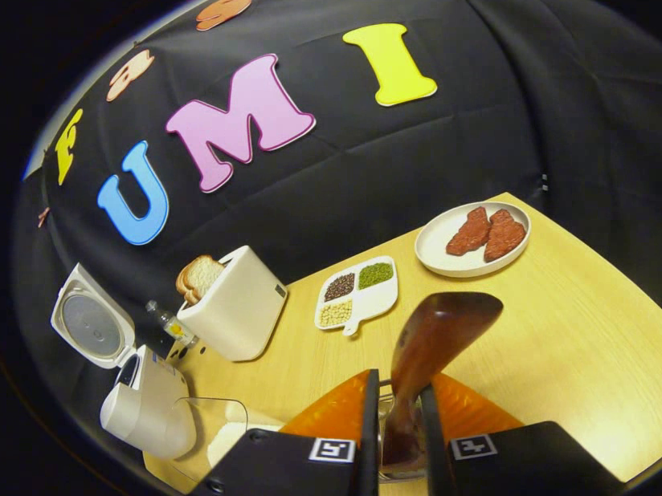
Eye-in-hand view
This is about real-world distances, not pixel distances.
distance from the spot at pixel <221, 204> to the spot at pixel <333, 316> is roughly 47 cm
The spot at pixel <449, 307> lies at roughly 7 cm from the camera.
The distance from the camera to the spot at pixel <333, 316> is 40 cm.
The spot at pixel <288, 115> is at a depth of 53 cm.
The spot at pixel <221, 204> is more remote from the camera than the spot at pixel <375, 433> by 57 cm.
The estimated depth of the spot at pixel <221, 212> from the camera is 66 cm.
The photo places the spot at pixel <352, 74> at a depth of 47 cm.
